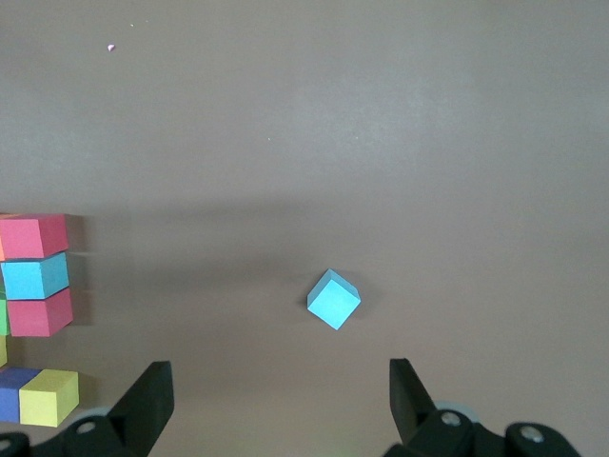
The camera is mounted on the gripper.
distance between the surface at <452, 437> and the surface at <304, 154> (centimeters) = 51
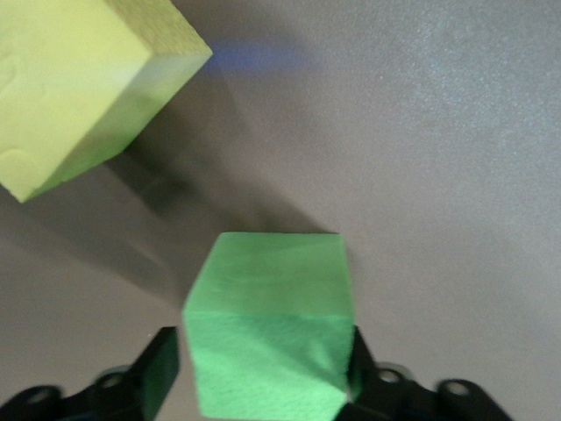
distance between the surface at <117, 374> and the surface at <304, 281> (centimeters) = 7
